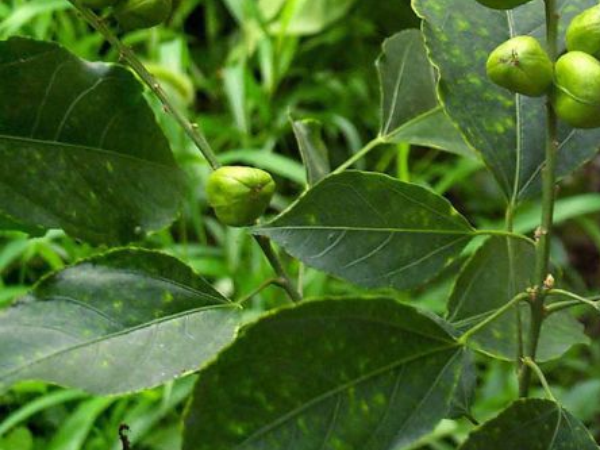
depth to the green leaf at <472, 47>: 31 cm
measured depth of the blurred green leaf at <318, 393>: 26 cm
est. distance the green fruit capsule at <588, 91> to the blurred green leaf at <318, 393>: 7 cm
